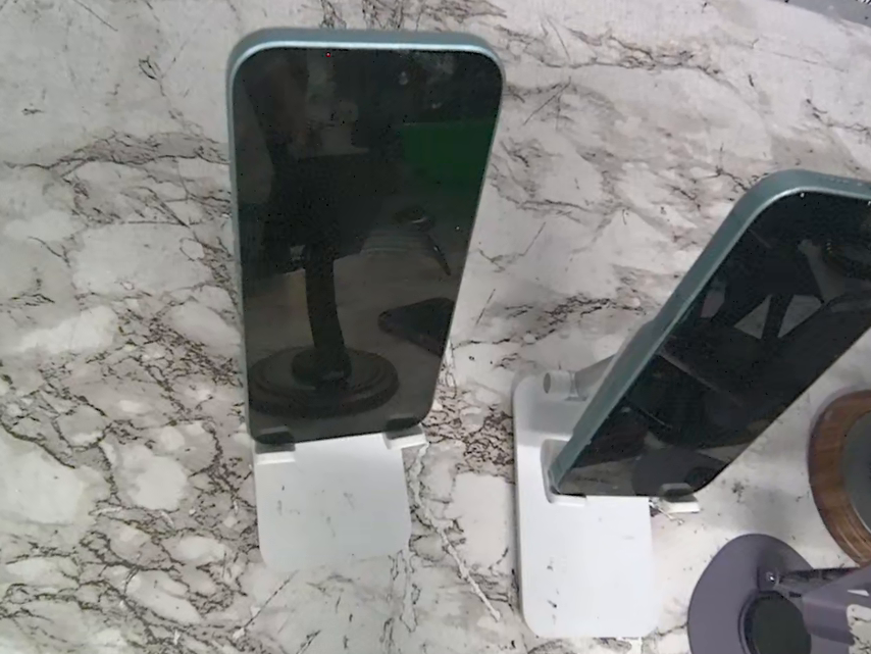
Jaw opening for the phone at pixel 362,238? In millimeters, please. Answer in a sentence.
In reality, the phone at pixel 362,238 is 69mm wide.

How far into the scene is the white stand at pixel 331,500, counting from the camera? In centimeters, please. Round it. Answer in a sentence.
Looking through the camera, the white stand at pixel 331,500 is about 29cm away.

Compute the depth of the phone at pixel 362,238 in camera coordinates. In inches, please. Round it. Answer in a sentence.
The phone at pixel 362,238 appears at a camera distance of 8in.

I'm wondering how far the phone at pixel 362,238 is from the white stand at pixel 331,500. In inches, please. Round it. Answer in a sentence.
The white stand at pixel 331,500 and the phone at pixel 362,238 sit about 5in from each other.

